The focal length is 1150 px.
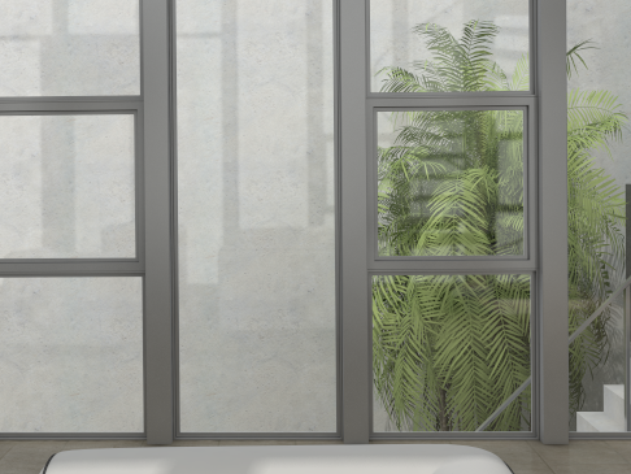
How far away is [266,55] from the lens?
5.39 metres

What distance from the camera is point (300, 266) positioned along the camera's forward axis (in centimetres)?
545

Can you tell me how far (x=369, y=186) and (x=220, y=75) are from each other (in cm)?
87

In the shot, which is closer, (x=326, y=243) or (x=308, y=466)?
(x=308, y=466)

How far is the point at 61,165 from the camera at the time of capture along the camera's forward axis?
540 centimetres

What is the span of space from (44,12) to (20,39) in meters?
0.17

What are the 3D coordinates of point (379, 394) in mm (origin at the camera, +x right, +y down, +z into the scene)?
(299, 737, 5498)

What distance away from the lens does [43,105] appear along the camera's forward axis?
534cm

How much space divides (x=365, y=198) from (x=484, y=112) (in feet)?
2.30

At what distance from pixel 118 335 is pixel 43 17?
1.55 m

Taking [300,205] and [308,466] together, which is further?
[300,205]

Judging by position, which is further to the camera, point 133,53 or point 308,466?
point 133,53

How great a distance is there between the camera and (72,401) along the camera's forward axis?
546 centimetres

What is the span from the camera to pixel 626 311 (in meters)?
5.50

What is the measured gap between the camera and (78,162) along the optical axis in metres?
5.40

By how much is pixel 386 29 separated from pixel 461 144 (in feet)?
2.12

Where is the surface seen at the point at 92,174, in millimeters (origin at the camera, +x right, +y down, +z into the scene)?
(-1056, -295, 5402)

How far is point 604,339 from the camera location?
5.51 meters

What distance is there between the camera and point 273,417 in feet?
18.0

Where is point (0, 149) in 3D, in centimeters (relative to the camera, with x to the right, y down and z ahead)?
(-150, -41, 538)

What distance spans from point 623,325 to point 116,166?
8.18 ft
